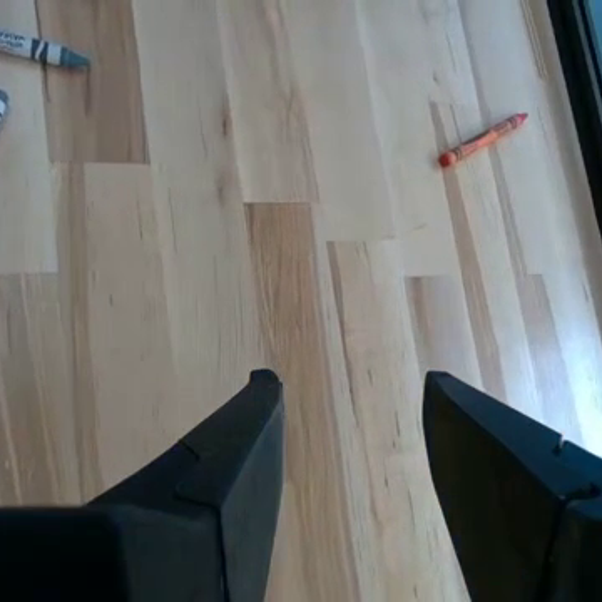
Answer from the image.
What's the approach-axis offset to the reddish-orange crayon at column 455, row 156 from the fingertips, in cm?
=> About 25.2 cm along the axis.
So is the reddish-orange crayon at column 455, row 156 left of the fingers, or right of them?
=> My answer: right.
